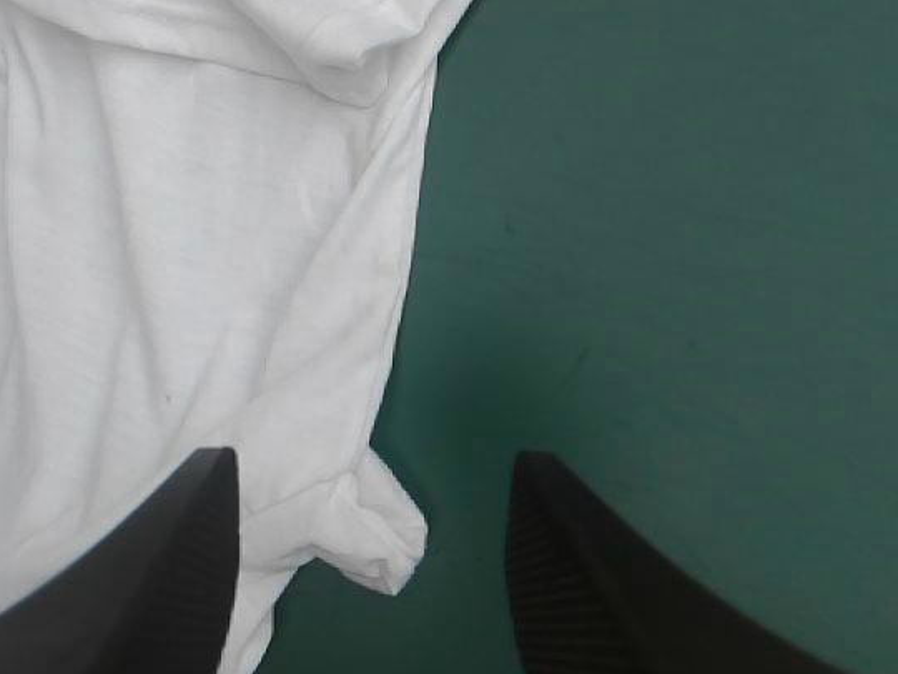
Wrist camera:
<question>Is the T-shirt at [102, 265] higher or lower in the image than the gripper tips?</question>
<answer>Higher</answer>
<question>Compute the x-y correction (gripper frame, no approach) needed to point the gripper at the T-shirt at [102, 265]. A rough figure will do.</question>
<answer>Left by 0.10 meters, then down by 0.03 meters</answer>
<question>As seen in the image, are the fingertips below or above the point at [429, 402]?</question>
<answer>Below</answer>
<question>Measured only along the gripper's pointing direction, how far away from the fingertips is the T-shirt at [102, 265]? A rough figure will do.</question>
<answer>Roughly 0.20 meters</answer>
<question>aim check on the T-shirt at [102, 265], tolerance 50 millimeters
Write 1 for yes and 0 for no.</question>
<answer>0</answer>
